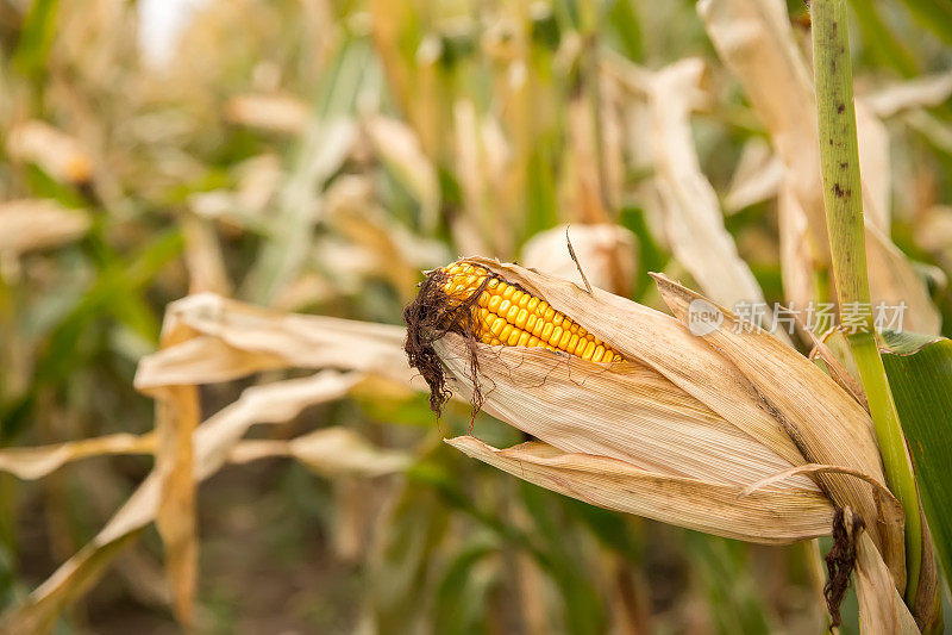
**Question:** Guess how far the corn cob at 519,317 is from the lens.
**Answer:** about 0.401 m

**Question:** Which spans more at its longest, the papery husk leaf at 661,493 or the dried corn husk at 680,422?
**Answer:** the dried corn husk

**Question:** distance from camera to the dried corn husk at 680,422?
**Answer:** about 0.412 m

